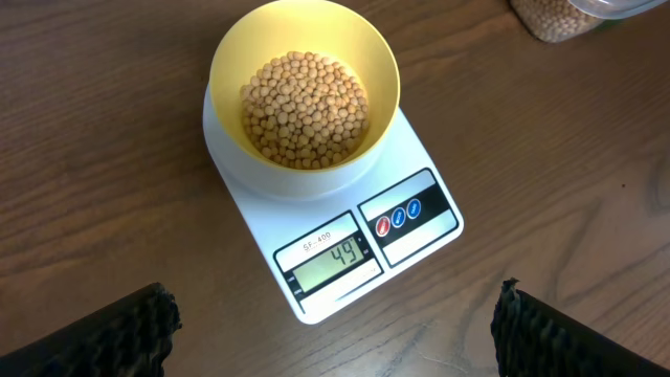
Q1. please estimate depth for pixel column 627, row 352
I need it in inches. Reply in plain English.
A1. Along the camera's viewing axis, pixel column 627, row 352 is 2.5 in out.

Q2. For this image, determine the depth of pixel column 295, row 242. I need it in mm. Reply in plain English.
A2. The estimated depth of pixel column 295, row 242 from the camera is 250 mm.

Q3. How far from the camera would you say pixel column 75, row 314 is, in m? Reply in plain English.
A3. The estimated depth of pixel column 75, row 314 from the camera is 0.246 m.

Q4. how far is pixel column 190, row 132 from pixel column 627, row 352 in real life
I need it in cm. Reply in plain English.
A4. As the crow flies, pixel column 627, row 352 to pixel column 190, row 132 is 29.1 cm.

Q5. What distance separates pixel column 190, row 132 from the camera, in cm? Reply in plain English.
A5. Pixel column 190, row 132 appears at a camera distance of 28.2 cm.

